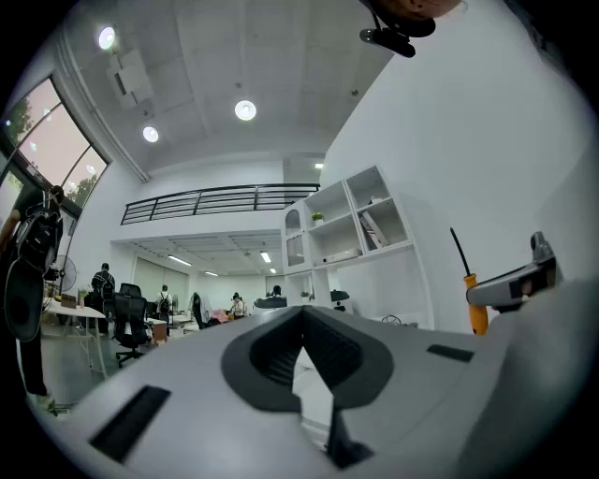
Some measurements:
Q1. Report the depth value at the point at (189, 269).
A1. about 513.3 cm

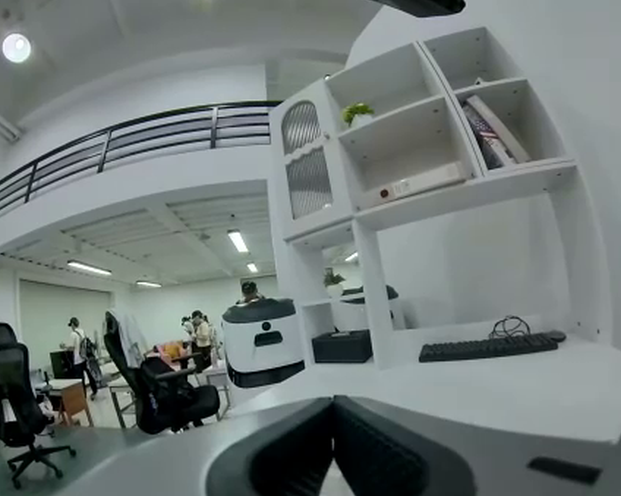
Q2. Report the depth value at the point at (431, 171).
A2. about 59.0 cm

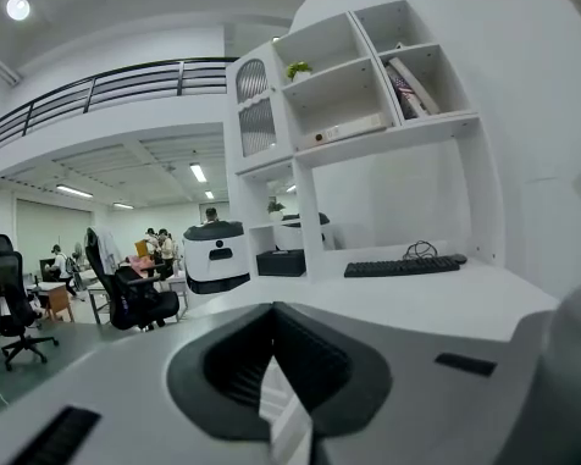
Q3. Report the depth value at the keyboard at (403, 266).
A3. about 66.0 cm

